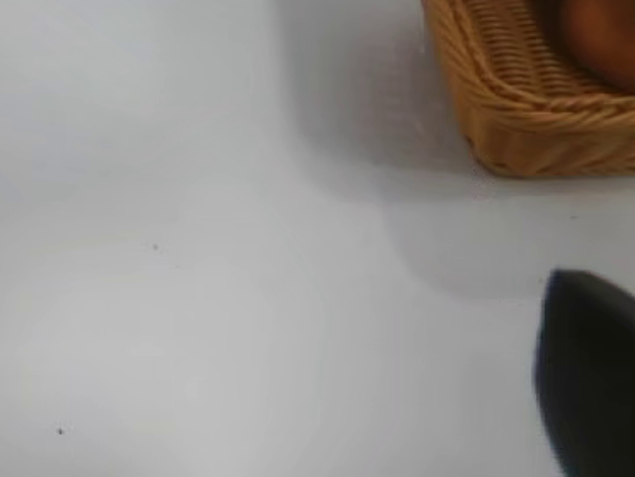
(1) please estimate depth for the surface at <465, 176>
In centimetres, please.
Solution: The surface at <465, 176> lies at roughly 46.7 centimeters from the camera.
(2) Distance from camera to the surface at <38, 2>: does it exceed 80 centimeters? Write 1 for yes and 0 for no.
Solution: 0
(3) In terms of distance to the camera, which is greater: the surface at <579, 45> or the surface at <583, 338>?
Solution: Between the surface at <579, 45> and the surface at <583, 338>, the greater distance from the camera belongs to the surface at <579, 45>.
